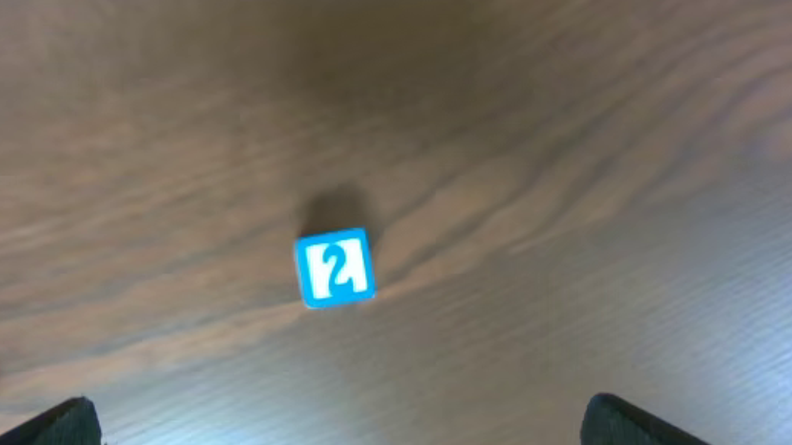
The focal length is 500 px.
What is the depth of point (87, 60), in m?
0.229
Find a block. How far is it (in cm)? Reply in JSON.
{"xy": [332, 256], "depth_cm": 20.8}
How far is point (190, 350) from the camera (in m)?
0.232
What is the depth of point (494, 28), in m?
0.246
